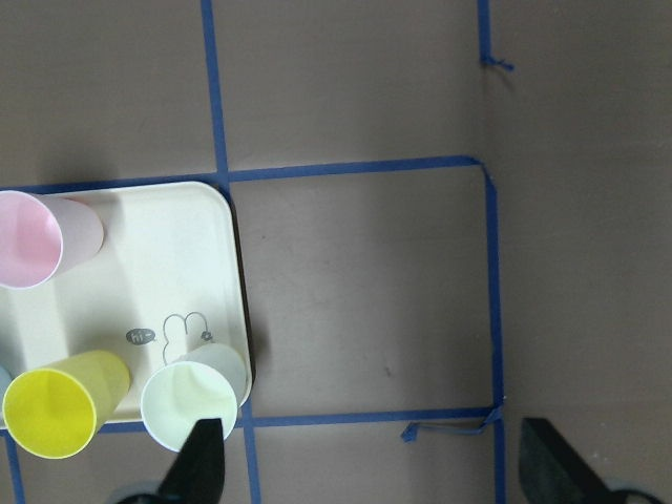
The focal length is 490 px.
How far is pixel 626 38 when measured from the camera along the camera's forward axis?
1.371 ft

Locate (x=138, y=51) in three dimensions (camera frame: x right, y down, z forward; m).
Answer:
(-0.178, -0.180, 0.433)

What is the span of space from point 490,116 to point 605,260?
0.168 m

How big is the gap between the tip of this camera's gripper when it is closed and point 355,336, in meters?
0.300

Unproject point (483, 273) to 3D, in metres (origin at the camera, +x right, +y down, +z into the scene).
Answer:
(0.133, 0.018, 0.448)

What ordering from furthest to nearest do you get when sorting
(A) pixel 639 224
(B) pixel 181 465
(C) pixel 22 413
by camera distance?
(A) pixel 639 224, (C) pixel 22 413, (B) pixel 181 465

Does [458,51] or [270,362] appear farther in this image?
[270,362]

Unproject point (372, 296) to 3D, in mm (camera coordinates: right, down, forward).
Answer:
(31, 40, 454)

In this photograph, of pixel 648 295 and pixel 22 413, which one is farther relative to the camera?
pixel 648 295

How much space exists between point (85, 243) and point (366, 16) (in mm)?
310

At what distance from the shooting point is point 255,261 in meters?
0.454

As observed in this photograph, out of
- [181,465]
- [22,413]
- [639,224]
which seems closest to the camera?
[181,465]

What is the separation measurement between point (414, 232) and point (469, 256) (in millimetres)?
56

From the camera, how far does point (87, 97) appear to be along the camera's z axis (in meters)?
0.439

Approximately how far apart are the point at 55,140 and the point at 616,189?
510 mm

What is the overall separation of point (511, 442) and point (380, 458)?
0.127 m

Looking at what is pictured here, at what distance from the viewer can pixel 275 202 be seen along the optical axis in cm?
44.6

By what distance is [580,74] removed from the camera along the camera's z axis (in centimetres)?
42.3

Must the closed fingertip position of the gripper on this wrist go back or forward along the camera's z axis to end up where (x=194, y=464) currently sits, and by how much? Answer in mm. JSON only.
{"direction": "back", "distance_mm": 42}

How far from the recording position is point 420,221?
444 millimetres

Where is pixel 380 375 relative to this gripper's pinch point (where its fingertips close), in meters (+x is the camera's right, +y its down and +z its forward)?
(0.028, 0.058, 0.303)

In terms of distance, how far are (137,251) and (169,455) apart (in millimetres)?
204

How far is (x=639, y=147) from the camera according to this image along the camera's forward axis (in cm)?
42.9

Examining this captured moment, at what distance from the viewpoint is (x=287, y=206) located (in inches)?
17.56

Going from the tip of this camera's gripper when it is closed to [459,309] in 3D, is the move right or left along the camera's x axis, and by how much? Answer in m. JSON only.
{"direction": "right", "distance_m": 0.100}

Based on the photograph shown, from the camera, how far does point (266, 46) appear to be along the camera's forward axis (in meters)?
0.429

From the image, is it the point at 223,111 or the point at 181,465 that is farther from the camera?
the point at 223,111
